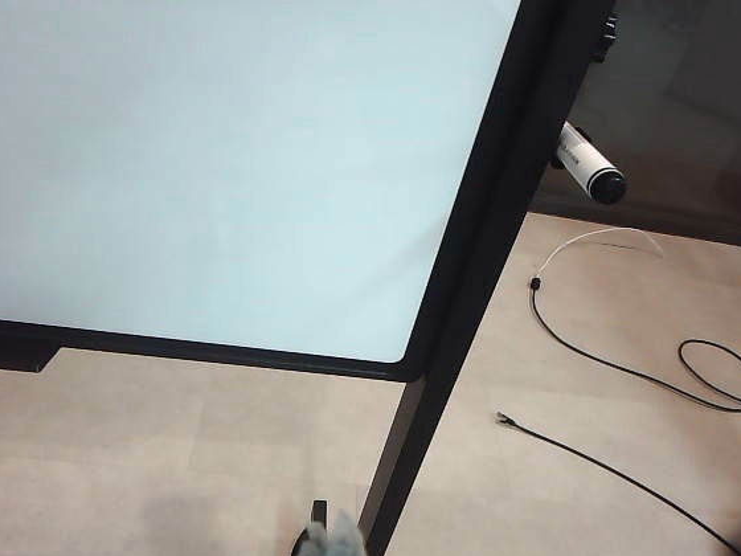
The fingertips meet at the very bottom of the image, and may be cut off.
The TCP must translate sideways to align with the pen, by 9.7cm right.
Along where the gripper points, the separation between its tips and the pen is 20.9cm.
